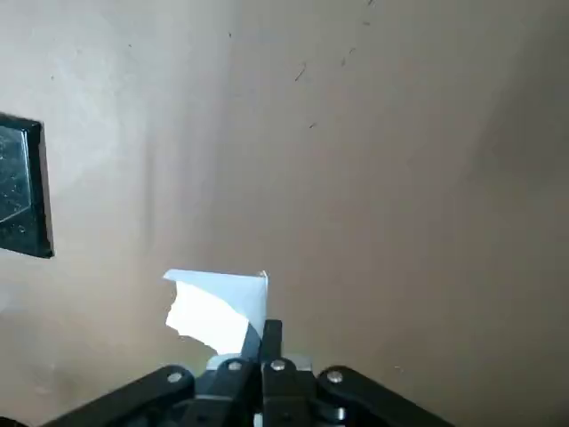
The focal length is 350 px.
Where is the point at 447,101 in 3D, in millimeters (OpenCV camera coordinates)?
(177, -124, 374)

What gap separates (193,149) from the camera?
427 mm

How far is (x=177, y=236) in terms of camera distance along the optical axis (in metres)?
0.483

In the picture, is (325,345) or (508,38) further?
(325,345)

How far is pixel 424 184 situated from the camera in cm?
41.6

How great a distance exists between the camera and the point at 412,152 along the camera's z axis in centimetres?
40.1

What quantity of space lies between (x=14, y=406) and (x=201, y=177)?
677 millimetres

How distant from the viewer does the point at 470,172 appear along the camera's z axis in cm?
40.4

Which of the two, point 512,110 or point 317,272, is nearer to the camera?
point 512,110

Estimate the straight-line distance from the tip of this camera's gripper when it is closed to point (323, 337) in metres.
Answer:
0.411

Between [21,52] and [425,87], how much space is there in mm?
461

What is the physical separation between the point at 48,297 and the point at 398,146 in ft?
1.928

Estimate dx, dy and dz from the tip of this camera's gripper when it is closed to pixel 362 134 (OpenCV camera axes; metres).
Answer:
(0.097, -0.147, 0.242)

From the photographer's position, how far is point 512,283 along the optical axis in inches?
18.22

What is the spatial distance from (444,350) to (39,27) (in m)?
0.681

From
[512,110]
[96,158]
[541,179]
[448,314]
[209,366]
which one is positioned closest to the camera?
[209,366]

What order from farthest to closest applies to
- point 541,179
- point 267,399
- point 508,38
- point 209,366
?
1. point 541,179
2. point 508,38
3. point 209,366
4. point 267,399

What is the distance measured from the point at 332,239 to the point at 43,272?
17.95 inches

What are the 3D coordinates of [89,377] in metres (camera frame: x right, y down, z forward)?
(-0.367, 0.304, 0.639)

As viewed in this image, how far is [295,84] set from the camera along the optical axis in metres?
0.383

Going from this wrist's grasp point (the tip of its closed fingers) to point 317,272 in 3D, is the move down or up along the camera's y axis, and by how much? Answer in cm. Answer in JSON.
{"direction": "down", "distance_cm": 2.7}

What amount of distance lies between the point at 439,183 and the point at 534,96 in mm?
129

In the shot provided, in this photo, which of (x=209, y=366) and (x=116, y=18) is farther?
(x=116, y=18)

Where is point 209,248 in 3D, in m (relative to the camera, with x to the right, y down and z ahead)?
(-0.108, 0.047, 0.487)

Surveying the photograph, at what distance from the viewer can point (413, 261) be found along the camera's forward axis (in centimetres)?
46.3

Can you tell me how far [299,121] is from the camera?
399 mm

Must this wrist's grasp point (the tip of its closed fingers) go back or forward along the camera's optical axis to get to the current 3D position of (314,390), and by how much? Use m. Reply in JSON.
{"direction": "back", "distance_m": 0.053}
